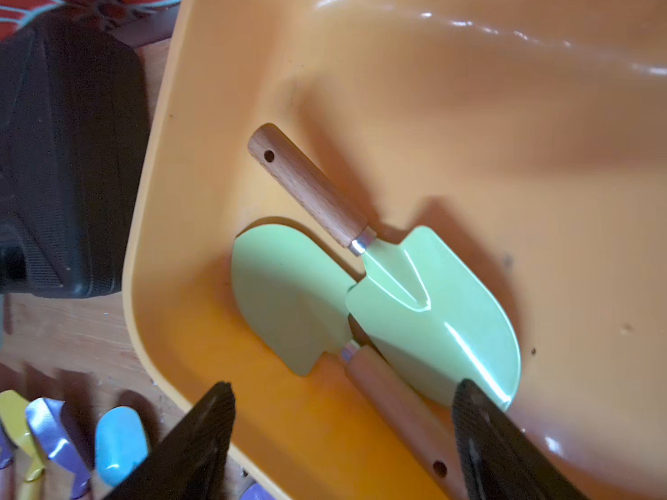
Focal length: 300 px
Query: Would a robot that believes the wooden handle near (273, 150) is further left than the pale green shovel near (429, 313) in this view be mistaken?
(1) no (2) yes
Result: (1)
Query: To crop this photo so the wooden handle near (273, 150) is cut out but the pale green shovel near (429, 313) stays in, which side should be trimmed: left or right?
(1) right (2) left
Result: (2)
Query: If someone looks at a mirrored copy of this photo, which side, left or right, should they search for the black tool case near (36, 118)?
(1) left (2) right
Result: (2)
